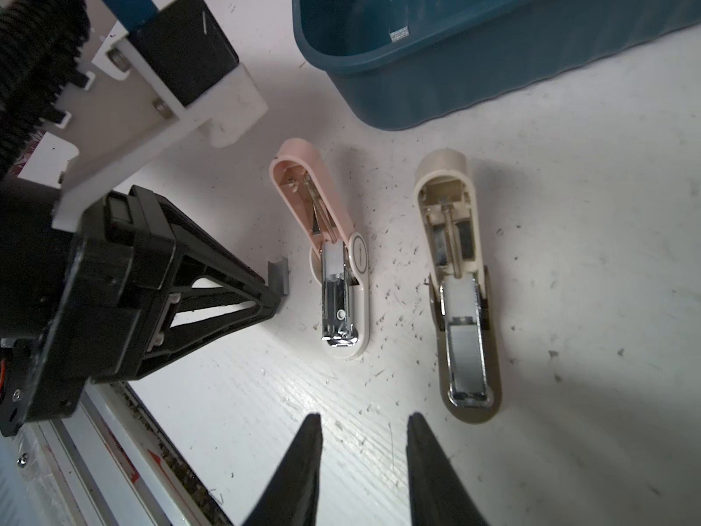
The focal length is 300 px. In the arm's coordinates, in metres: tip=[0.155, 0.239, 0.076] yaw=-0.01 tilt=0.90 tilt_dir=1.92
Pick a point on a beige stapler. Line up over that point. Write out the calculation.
Beige stapler: pixel (458, 292)
Spot straight below the gripper: (411, 407)
Gap right in the picture ≈ 0.031 m
Gap up in the picture ≈ 0.048 m
Picture right, in the arm's axes = (cos(yaw), sin(yaw)) = (cos(-0.01), sin(-0.01)) = (1.000, -0.010)
Picture up, in the arm's axes = (-sin(yaw), cos(yaw)) = (0.010, 1.000)
Move = gap right × picture right + gap up × picture up = 0.031 × (1.000, -0.010) + 0.048 × (0.010, 1.000) = (0.031, 0.048) m
Goal = tip + move = (0.155, 0.239) + (0.031, 0.048) = (0.186, 0.287) m
Length of the move = √(0.031² + 0.048²) = 0.057 m
Lined up already (within 0.02 m)? 0.057 ≥ 0.02, so no
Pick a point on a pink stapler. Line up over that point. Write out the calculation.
Pink stapler: pixel (339, 273)
Spot straight below the gripper: (411, 407)
Gap right in the picture ≈ -0.032 m
Gap up in the picture ≈ 0.065 m
Picture right, in the arm's axes = (cos(yaw), sin(yaw)) = (cos(-0.01), sin(-0.01)) = (1.000, -0.010)
Picture up, in the arm's axes = (-sin(yaw), cos(yaw)) = (0.010, 1.000)
Move = gap right × picture right + gap up × picture up = -0.032 × (1.000, -0.010) + 0.065 × (0.010, 1.000) = (-0.031, 0.065) m
Goal = tip + move = (0.155, 0.239) + (-0.031, 0.065) = (0.124, 0.304) m
Length of the move = √((-0.031)² + 0.065²) = 0.072 m
Lined up already (within 0.02 m)? 0.072 ≥ 0.02, so no
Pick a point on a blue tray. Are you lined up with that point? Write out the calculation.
Blue tray: pixel (468, 77)
Spot straight below the gripper: (411, 407)
Gap right in the picture ≈ 0.048 m
Gap up in the picture ≈ 0.152 m
Picture right, in the arm's axes = (cos(yaw), sin(yaw)) = (cos(-0.01), sin(-0.01)) = (1.000, -0.010)
Picture up, in the arm's axes = (-sin(yaw), cos(yaw)) = (0.010, 1.000)
Move = gap right × picture right + gap up × picture up = 0.048 × (1.000, -0.010) + 0.152 × (0.010, 1.000) = (0.050, 0.152) m
Goal = tip + move = (0.155, 0.239) + (0.050, 0.152) = (0.205, 0.391) m
Length of the move = √(0.050² + 0.152²) = 0.160 m
Lined up (within 0.02 m)? 0.160 ≥ 0.02, so no
